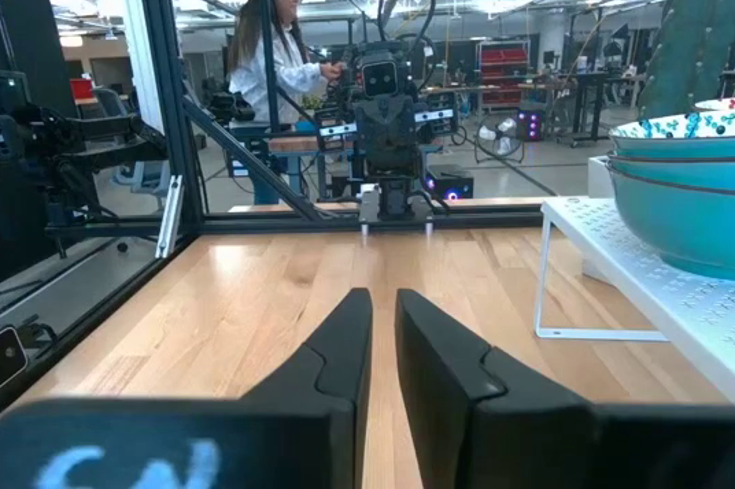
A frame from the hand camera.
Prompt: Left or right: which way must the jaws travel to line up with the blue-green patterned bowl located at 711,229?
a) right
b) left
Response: a

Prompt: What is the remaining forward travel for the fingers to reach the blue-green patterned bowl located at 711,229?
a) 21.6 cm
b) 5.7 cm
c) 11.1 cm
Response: c

